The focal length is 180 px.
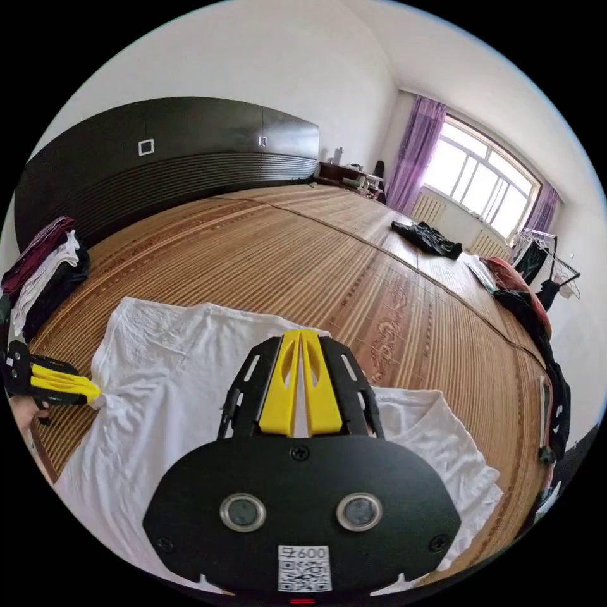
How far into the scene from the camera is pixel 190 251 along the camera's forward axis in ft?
1.119

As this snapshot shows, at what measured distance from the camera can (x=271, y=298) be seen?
11.40 inches

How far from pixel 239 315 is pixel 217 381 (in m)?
0.100

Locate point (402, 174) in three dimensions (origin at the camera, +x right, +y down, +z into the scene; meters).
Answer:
(1.724, -2.293, 2.196)

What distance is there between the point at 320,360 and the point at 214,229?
475 mm

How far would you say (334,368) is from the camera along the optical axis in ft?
0.269

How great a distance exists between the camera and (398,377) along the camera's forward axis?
0.231m

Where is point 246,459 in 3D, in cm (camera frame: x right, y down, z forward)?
(-1.6, 4.4, 4.1)

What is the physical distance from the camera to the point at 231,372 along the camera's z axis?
20.1 cm

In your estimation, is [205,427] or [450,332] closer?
[205,427]

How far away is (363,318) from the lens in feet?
0.974

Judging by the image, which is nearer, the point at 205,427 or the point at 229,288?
the point at 205,427

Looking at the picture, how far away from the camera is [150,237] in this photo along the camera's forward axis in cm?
37.3

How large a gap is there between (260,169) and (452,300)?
4.004 feet

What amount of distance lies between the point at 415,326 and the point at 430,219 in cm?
352.4

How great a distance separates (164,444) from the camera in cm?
12.6

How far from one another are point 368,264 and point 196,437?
46.5 centimetres

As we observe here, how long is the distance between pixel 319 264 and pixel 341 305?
0.120 metres

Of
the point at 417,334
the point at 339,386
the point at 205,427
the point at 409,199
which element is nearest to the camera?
the point at 339,386

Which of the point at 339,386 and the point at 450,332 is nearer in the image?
the point at 339,386

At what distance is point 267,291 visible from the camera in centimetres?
29.9

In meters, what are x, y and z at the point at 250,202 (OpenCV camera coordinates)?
(-0.191, -0.417, 0.597)

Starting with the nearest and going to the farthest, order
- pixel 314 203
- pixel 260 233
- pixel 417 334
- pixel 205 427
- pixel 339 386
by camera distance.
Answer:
pixel 339 386 < pixel 205 427 < pixel 417 334 < pixel 260 233 < pixel 314 203
